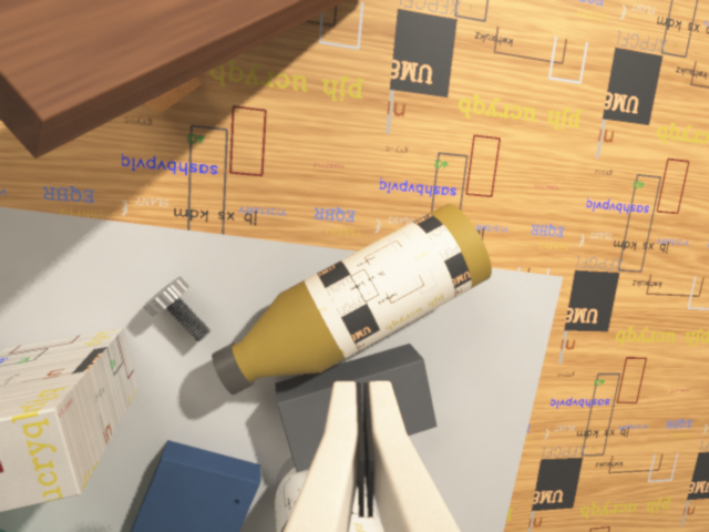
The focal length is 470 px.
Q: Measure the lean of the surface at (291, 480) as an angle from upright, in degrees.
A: 0
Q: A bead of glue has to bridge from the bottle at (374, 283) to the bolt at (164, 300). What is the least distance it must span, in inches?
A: 0.4
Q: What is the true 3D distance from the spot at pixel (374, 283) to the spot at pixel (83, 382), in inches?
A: 6.3
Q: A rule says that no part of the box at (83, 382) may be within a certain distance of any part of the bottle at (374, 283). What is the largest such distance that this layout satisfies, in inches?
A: 2.2
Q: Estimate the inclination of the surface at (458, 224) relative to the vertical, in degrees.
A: 45
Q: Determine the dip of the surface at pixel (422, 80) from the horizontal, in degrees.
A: 0
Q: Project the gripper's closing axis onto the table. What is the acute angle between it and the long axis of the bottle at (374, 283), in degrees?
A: 26
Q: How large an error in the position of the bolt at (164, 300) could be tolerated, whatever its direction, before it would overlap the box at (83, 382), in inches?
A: 0.9
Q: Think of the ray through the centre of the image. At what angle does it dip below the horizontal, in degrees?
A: 74
